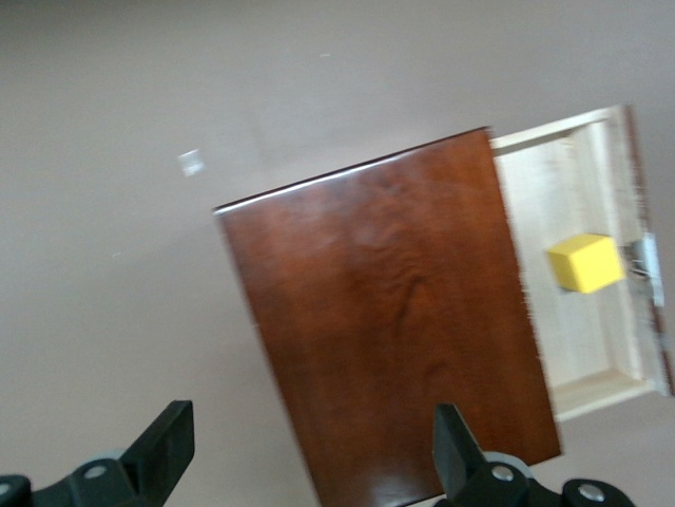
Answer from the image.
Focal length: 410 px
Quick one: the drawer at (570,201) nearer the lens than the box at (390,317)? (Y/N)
N.
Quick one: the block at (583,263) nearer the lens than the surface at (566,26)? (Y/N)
Y.
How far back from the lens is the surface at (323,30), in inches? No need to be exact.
Roughly 21 in from the viewpoint.
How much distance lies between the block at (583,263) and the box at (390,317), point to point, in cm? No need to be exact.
roughly 23 cm
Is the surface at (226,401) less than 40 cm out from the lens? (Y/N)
N.
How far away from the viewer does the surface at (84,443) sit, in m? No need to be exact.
Its depth is about 0.60 m.
